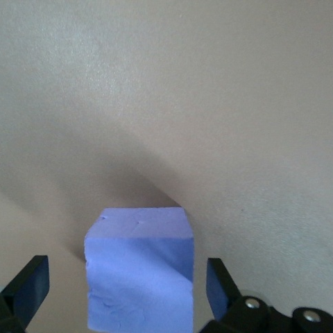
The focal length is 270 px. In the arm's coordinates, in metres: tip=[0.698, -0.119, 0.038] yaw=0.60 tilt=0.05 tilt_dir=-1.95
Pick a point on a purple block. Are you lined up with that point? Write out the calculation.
Purple block: pixel (139, 266)
Where the gripper would land: (128, 271)
Offset right in the picture ≈ 0.008 m
Offset up in the picture ≈ 0.012 m
Picture right, in the arm's axes = (cos(yaw), sin(yaw)) = (cos(0.60), sin(0.60)) = (0.825, 0.565)
Picture up, in the arm's axes = (-sin(yaw), cos(yaw)) = (-0.565, 0.825)
Move = offset right × picture right + offset up × picture up = 0.008 × (0.825, 0.565) + 0.012 × (-0.565, 0.825) = (0.000, 0.014) m
New position = tip + move = (0.698, -0.119) + (0.000, 0.014) = (0.698, -0.105) m
Distance to move = √(0.000² + 0.014²) = 0.014 m
Lined up (within 0.02 m)? 0.014 < 0.02, so yes
